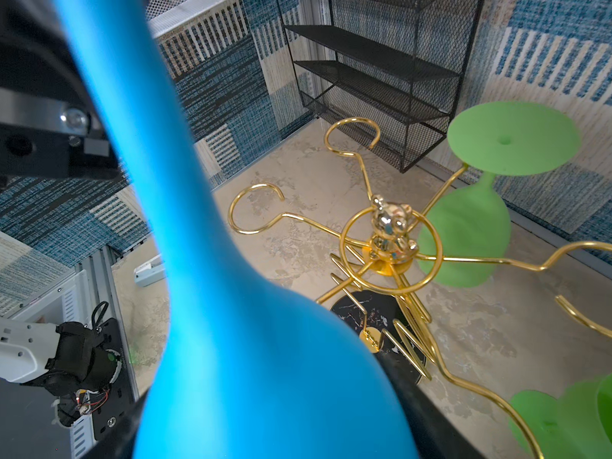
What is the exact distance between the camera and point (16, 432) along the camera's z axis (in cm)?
44.3

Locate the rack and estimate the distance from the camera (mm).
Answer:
(389, 238), 165 mm

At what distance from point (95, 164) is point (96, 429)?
0.092 meters

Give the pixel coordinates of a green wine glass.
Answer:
(465, 238)

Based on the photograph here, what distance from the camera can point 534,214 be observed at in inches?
19.92

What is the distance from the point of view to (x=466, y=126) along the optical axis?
21.3 cm

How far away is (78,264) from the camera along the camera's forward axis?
2.063 ft

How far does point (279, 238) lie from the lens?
0.564 metres

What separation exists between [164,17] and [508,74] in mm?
573

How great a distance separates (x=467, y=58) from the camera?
0.402 metres

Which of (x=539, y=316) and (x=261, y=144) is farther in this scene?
(x=261, y=144)

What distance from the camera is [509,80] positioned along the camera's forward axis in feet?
1.383

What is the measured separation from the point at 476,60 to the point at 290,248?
437mm

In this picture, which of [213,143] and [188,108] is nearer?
[188,108]

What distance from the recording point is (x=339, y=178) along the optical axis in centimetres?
62.5

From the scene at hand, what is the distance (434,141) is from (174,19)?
52.6 centimetres

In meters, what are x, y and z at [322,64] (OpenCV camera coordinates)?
(0.036, -0.363, 0.609)

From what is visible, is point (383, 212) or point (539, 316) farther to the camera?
point (539, 316)

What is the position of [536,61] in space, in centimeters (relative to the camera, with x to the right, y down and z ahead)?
(31.5, -21.8, 38.4)
